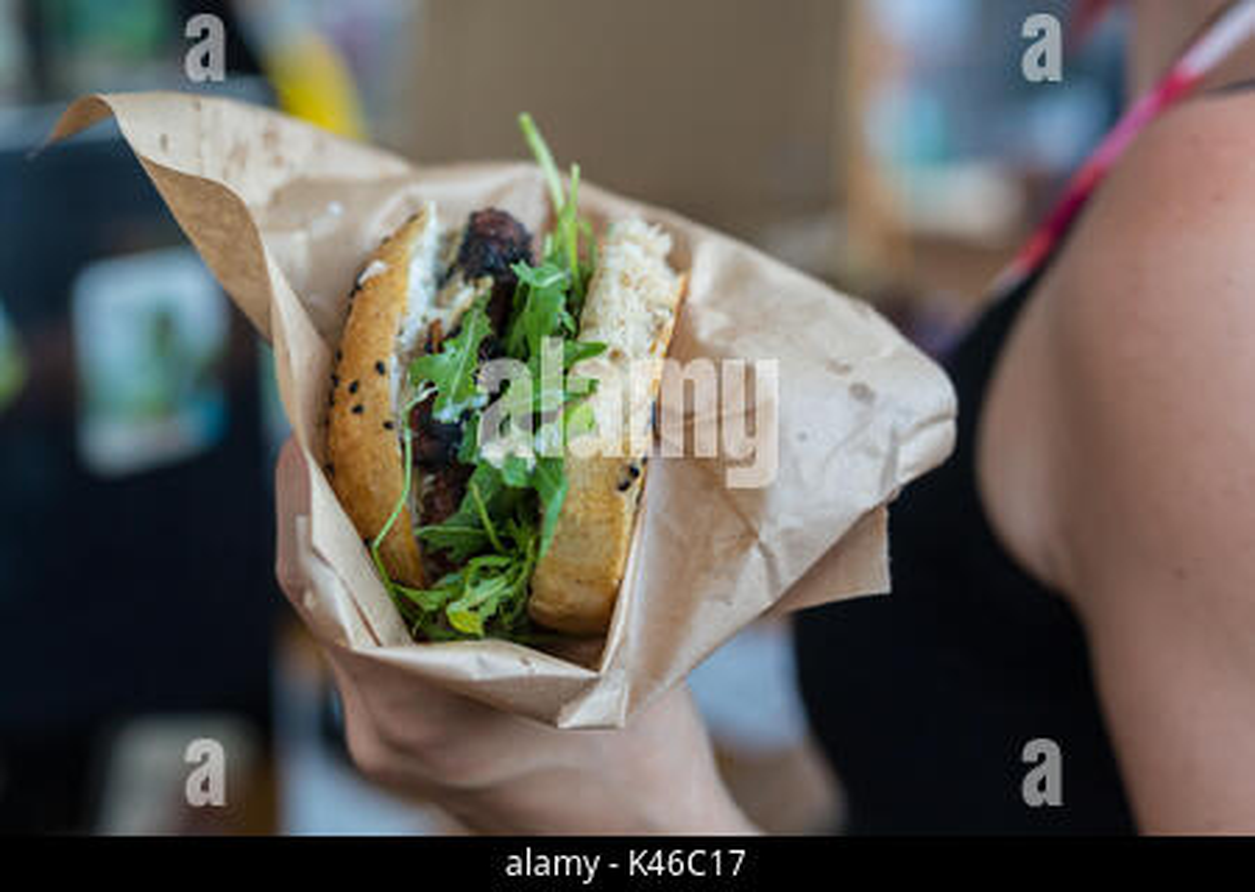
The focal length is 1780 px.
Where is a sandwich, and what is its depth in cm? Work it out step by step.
Position in the image: (500, 411)
Endpoints: (467, 634), (534, 126)
Apparent span = sqrt((534 - 467)^2 + (634 - 126)^2) = 512 px
True span ≈ 13.1 cm
Distance = focal length * true span / apparent span = 1780 * 13.1 / 512 = 45.5 cm
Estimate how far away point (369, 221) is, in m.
0.49
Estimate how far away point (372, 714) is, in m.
0.46
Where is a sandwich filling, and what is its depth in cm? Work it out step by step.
Position in the image: (455, 402)
Endpoints: (455, 636), (528, 118)
Apparent span = sqrt((528 - 455)^2 + (636 - 118)^2) = 523 px
True span ≈ 13.4 cm
Distance = focal length * true span / apparent span = 1780 * 13.4 / 523 = 45.6 cm
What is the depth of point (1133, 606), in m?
0.46
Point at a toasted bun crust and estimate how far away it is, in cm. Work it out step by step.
Position in the image: (617, 436)
Endpoints: (573, 634), (648, 227)
Apparent span = sqrt((648 - 573)^2 + (634 - 227)^2) = 414 px
True span ≈ 10.5 cm
Distance = focal length * true span / apparent span = 1780 * 10.5 / 414 = 45.1 cm
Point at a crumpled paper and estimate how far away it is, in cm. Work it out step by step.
Position in the image: (690, 511)
Endpoints: (54, 135), (882, 578)
Apparent span = sqrt((882 - 54)^2 + (578 - 135)^2) = 939 px
True span ≈ 24.0 cm
Distance = focal length * true span / apparent span = 1780 * 24.0 / 939 = 45.5 cm
